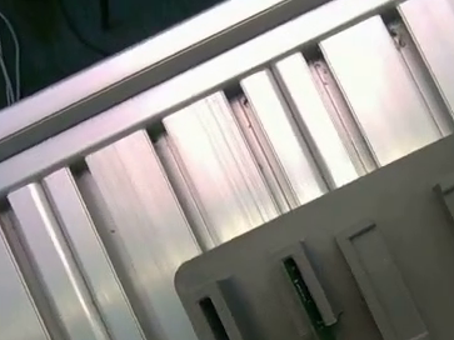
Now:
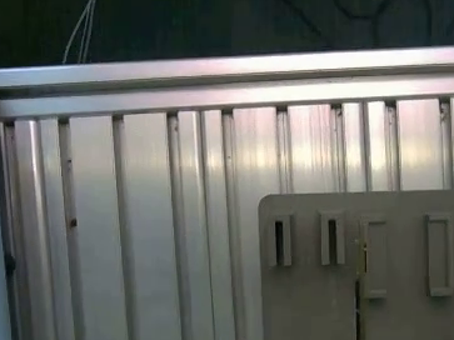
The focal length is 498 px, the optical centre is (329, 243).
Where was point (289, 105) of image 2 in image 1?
[164, 118]
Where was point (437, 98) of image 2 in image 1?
[377, 14]
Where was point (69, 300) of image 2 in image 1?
out of view
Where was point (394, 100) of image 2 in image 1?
[316, 45]
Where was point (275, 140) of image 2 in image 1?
[166, 179]
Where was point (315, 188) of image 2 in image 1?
[251, 222]
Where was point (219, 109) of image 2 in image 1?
[65, 166]
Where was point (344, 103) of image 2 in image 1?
[243, 79]
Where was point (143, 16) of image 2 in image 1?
hidden
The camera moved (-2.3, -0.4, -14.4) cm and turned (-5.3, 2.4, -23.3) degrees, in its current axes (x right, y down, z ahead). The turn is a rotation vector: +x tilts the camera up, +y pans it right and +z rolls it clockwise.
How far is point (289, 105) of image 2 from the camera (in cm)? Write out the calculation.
In image 1: (164, 118)
Lens distortion: small
Without the rotation = (164, 118) rotated by (5.3, -2.4, 23.3) degrees = (211, 4)
Shift in y = 4 - 105 = -101 px
Pixels from centre = 4 - 243 = -239 px
Depth = (focal length * move down - pixels from centre * move ahead) / shift = (498 * (-0.4) - (-239) * (-14.4)) / (-101) = (-199.2 - 3441.6) / (-101) = -3640.8 / (-101) = 36.0 cm
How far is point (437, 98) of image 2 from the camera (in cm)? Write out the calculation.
In image 1: (377, 14)
Lens distortion: small
Without the rotation = (377, 14) rotated by (5.3, -2.4, 23.3) degrees = (458, -6)
Shift in y = -6 - 98 = -104 px
Pixels from centre = -6 - 243 = -249 px
Depth = (focal length * move down - pixels from centre * move ahead) / shift = (498 * (-0.4) - (-249) * (-14.4)) / (-104) = (-199.2 - 3585.6) / (-104) = -3784.8 / (-104) = 36.4 cm
